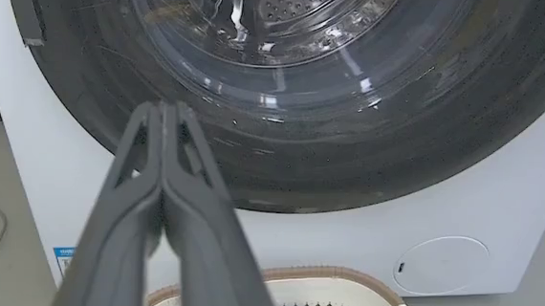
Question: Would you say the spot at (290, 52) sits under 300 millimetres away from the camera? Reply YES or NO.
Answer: NO

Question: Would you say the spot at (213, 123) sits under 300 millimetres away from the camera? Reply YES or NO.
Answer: NO

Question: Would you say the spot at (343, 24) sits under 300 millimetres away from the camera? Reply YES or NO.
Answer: NO

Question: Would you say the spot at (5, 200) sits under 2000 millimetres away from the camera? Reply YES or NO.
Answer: YES

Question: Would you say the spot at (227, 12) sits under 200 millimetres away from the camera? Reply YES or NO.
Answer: NO

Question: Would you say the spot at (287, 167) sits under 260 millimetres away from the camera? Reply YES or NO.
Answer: NO

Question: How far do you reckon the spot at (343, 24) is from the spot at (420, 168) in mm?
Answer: 157

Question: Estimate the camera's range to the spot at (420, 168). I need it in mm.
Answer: 487

